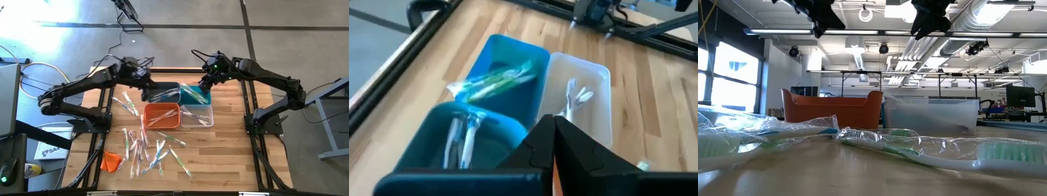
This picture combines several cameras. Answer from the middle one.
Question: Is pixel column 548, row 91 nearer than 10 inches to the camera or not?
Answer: no

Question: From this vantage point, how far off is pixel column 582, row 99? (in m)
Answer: 0.429 metres

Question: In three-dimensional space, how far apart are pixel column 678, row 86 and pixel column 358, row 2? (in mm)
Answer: 2199 millimetres

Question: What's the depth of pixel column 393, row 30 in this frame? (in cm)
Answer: 162.5 centimetres

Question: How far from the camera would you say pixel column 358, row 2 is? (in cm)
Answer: 172.9 centimetres

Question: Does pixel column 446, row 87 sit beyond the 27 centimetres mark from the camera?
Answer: yes

